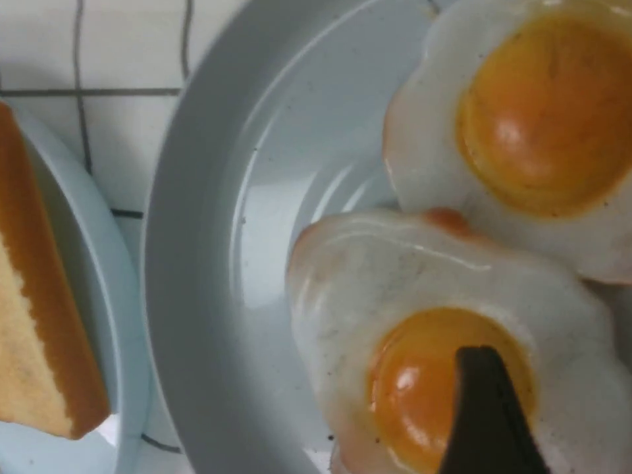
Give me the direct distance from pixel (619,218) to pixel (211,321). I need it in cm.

Approx. 12.2 cm

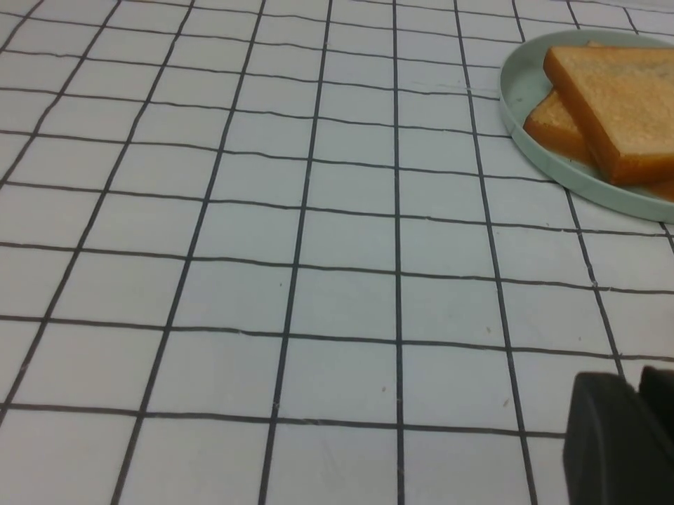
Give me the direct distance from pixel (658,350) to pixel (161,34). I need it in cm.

Approx. 34.8 cm

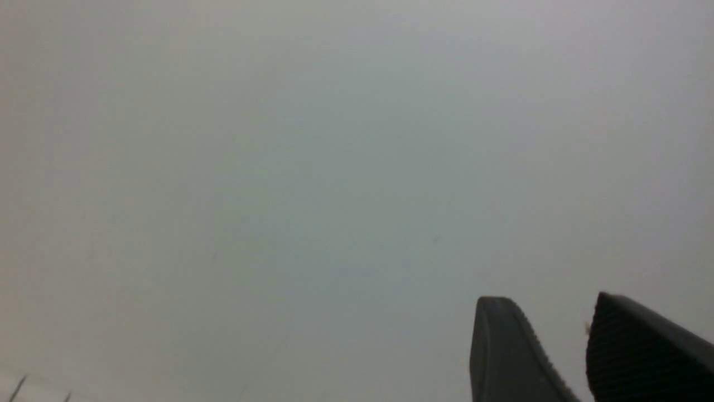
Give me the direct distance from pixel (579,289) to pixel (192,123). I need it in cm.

Approx. 52.9 cm

